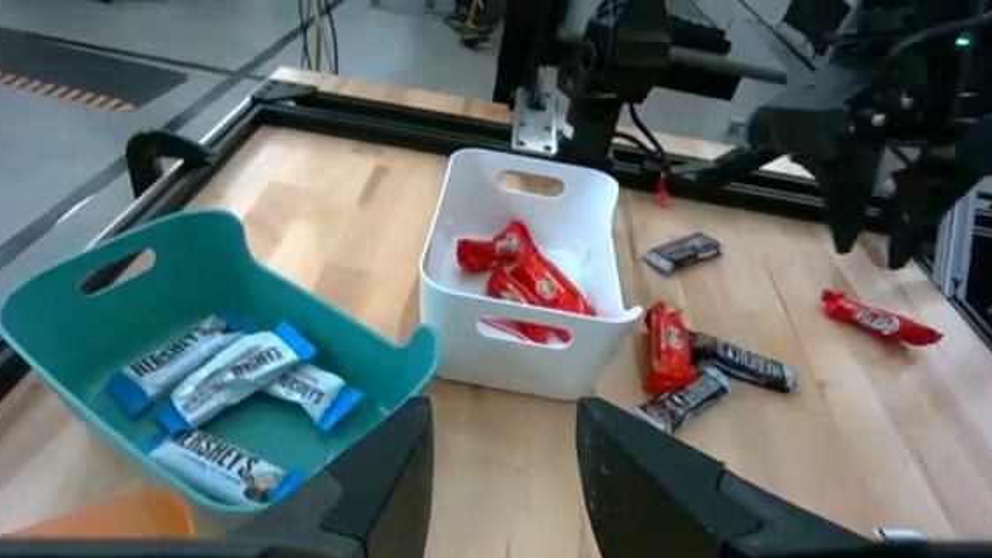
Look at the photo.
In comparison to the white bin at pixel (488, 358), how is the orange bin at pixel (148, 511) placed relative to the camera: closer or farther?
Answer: closer
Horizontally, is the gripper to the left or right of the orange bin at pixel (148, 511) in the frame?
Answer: right
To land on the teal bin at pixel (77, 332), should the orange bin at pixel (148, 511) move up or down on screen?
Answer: up
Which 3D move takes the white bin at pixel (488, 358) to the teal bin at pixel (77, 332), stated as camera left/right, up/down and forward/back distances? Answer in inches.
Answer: left 9.3 inches / up 0.7 inches / back 1.6 inches
